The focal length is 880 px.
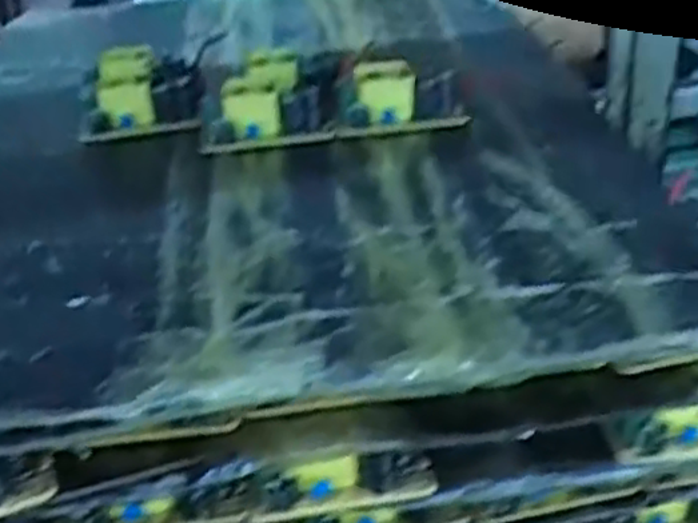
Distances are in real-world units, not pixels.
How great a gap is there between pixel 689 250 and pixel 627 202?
0.039m

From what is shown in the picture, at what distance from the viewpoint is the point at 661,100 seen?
0.676 metres

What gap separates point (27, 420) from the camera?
0.262 m

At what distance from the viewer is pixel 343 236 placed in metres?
0.342

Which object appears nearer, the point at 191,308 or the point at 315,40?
the point at 191,308

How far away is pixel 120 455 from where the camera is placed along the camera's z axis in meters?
0.292

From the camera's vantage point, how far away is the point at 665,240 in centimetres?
32.5

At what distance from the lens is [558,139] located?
0.408 meters

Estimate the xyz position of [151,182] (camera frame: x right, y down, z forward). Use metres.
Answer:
(-0.091, -0.037, 0.404)

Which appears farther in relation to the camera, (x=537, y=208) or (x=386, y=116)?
(x=386, y=116)

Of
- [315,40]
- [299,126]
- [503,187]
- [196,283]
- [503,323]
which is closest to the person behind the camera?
[503,323]

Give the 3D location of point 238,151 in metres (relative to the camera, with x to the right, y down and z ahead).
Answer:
(-0.053, -0.053, 0.420)

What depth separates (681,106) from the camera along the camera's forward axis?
0.903 meters

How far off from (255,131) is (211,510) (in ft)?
0.623

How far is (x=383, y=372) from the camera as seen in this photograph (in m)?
0.270

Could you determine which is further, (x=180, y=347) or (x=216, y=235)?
(x=216, y=235)

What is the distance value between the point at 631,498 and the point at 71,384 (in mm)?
213

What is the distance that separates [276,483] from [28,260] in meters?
0.132

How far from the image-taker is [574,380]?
0.309 metres

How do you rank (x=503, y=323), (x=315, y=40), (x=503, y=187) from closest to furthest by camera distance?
(x=503, y=323)
(x=503, y=187)
(x=315, y=40)

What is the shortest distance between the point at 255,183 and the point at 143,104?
95mm

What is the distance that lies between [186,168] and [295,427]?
0.163 meters

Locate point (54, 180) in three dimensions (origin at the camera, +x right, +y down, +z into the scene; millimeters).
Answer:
(-139, -38, 413)
